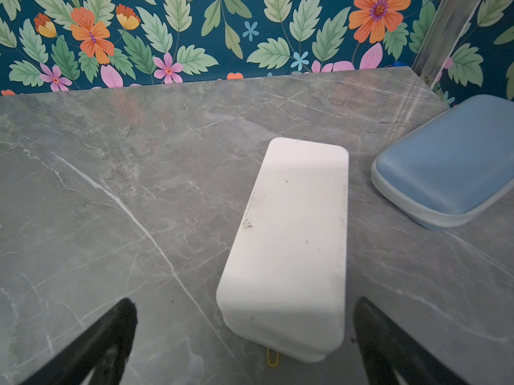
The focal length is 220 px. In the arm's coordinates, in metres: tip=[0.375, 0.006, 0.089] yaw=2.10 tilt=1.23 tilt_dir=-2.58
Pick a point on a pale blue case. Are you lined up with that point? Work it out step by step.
Pale blue case: at (451, 168)
Spot straight below the gripper: (241, 322)
Error right in the image ~ 0.180 m
Error up in the image ~ 0.106 m
Image right, in the arm's axes = (cos(yaw), sin(yaw)) = (cos(2.10), sin(2.10)) = (-0.505, 0.863)
Image up, in the arm's axes = (-sin(yaw), cos(yaw)) = (-0.863, -0.505)
Move = error right * image right + error up * image up = 0.180 * (-0.505, 0.863) + 0.106 * (-0.863, -0.505) = (-0.182, 0.102) m
Target = tip + move = (0.375, 0.006) + (-0.182, 0.102) = (0.193, 0.108) m
Length of the move = sqrt((-0.182)**2 + 0.102**2) = 0.209 m
Lined up (within 0.02 m)? 0.209 >= 0.02, so no
